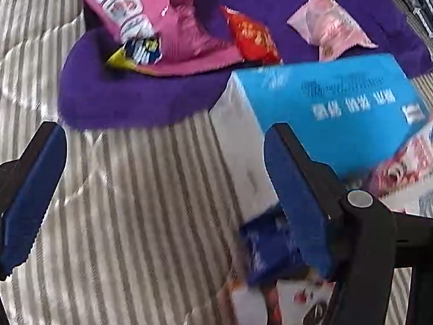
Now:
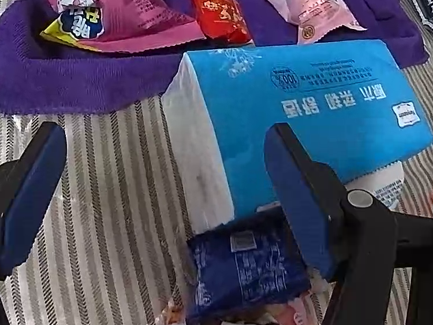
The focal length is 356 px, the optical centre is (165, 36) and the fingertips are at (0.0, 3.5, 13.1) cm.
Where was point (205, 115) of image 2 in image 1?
[253, 123]
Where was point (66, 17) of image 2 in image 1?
[128, 47]
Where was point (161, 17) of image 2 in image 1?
[208, 44]
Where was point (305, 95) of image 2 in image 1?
[330, 101]
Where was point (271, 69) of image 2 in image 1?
[301, 82]
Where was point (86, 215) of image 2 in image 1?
[154, 210]
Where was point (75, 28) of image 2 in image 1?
[136, 56]
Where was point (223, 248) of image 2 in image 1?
[270, 228]
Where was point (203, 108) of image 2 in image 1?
[251, 117]
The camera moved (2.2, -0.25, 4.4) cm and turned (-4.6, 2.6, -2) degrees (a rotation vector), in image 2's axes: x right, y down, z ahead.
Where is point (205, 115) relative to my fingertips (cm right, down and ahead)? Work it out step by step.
Same point in image 1: (253, 123)
Lens distortion: too large to triangulate
Depth ≈ 15.9 cm
Right of the camera = (x − centre x) × depth / focal length = (205 − 165) × 15.9 / 356 = 1.8 cm
Down from the camera = (y − centre y) × depth / focal length = (115 − 36) × 15.9 / 356 = 3.5 cm
Offset = (right, down, depth) − fingertips = (1.8, 3.5, 15.9) − (0.0, 3.5, 13.1) = (1.8, 0.0, 2.8) cm
Between the fingers? no
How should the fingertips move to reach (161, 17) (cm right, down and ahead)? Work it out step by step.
Same point in image 1: (208, 44)
Lens distortion: small
Corrected for the turn = (208, 44) rotated by (4.6, -2.6, 2) degrees = (192, 17)
Shift in x = 192 − 161 = 31 px
Pixels from centre = 192 − 165 = 27 px
Depth = (focal length × move right − pixels from centre × move ahead) / shift = (356 × 2.2 − 27 × 4.4) / 31 = (783.2 − 118.8) / 31 = 664.4 / 31 = 21.4 cm
Right of the camera = (x − centre x) × depth / focal length = (161 − 165) × 21.4 / 356 = -0.2 cm
Down from the camera = (y − centre y) × depth / focal length = (17 − 36) × 21.4 / 356 = -1.1 cm
Offset = (right, down, depth) − fingertips = (-0.2, -1.1, 21.4) − (0.0, 3.5, 13.1) = (-0.2, -4.6, 8.3) cm
Between the fingers? no
